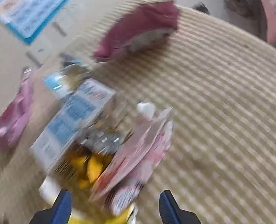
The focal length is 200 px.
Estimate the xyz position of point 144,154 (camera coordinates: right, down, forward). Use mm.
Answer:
(6, 38, 174)

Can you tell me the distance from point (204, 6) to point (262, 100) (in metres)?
0.91

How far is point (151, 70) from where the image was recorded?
0.821 feet

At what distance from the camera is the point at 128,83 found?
0.25m

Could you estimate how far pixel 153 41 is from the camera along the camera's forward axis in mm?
258

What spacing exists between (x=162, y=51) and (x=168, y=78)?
0.05 m

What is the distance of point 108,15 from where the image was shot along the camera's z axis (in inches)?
14.68

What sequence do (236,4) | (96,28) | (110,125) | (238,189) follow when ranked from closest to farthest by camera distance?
(238,189), (110,125), (96,28), (236,4)

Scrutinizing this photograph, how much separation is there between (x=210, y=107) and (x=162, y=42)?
12.7 cm

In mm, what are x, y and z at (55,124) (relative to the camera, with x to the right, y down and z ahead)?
(-92, 12, 207)

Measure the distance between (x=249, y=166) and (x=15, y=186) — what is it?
0.977 ft

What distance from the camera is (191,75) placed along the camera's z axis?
0.23 m

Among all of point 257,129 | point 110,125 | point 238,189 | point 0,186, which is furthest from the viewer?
point 0,186

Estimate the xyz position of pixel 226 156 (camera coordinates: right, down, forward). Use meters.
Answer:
(0.083, 0.038, 0.167)

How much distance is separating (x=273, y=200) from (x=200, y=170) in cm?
7.8

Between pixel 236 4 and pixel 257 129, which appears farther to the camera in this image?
pixel 236 4

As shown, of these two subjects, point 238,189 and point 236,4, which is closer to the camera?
point 238,189

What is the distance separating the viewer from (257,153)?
6.19 inches

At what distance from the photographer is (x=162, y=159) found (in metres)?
0.19

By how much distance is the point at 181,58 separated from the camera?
0.25 metres

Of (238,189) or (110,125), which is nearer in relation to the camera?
(238,189)

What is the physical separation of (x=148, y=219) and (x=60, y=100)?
0.17 meters

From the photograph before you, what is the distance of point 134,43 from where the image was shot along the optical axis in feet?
0.82
